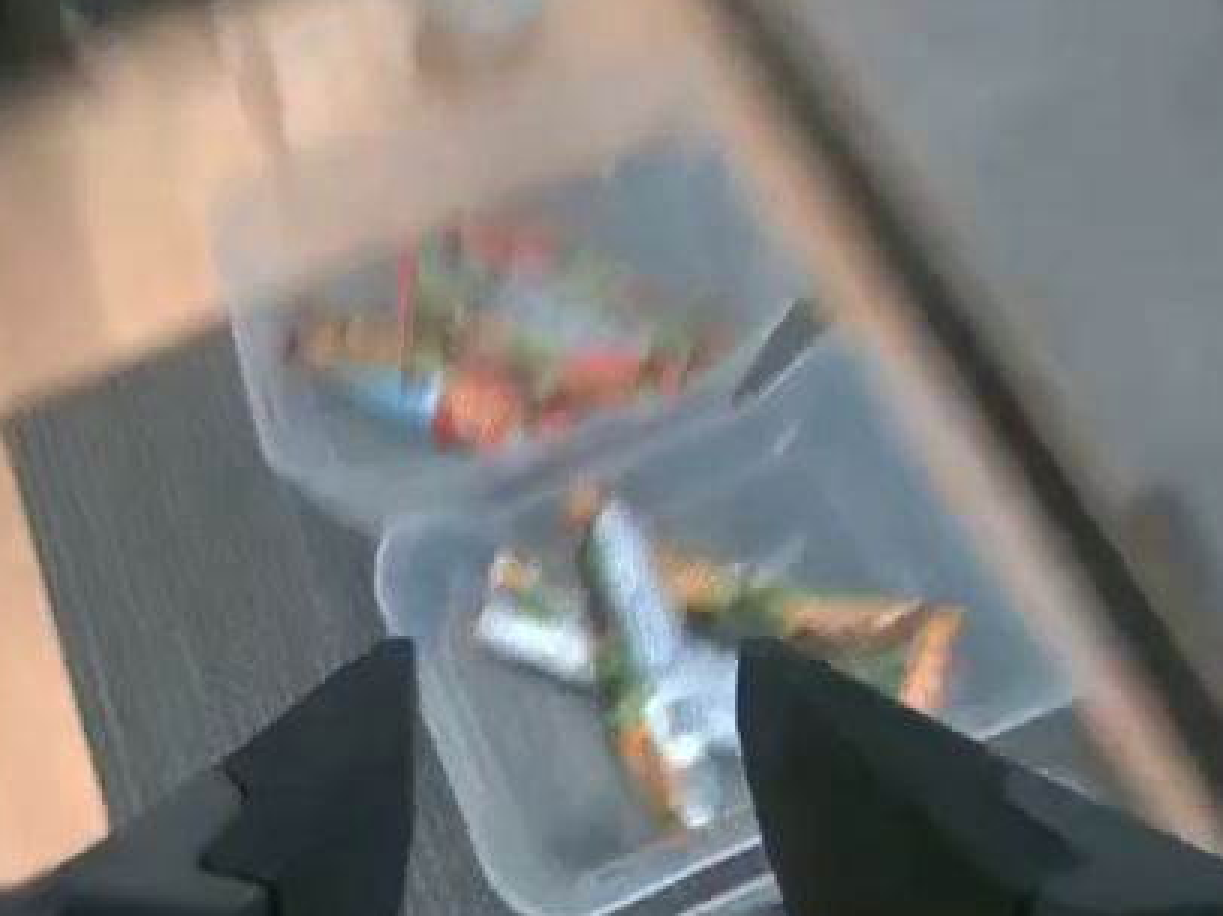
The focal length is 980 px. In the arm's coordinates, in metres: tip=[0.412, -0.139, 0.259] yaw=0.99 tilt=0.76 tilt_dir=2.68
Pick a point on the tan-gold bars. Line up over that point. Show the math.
Tan-gold bars: at (691, 637)
Spot straight below the gripper: (600, 845)
Gap right in the picture ≈ 0.035 m
Gap up in the picture ≈ 0.070 m
Picture right, in the arm's axes = (cos(yaw), sin(yaw)) = (cos(0.99), sin(0.99)) = (0.549, 0.836)
Picture up, in the arm's axes = (-sin(yaw), cos(yaw)) = (-0.836, 0.549)
Move = gap right × picture right + gap up × picture up = 0.035 × (0.549, 0.836) + 0.070 × (-0.836, 0.549) = (-0.039, 0.068) m
New position = tip + move = (0.412, -0.139) + (-0.039, 0.068) = (0.373, -0.071) m
Distance to move = √((-0.039)² + 0.068²) = 0.078 m
Lined up before moving (within 0.02 m)? 0.078 ≥ 0.02, so no
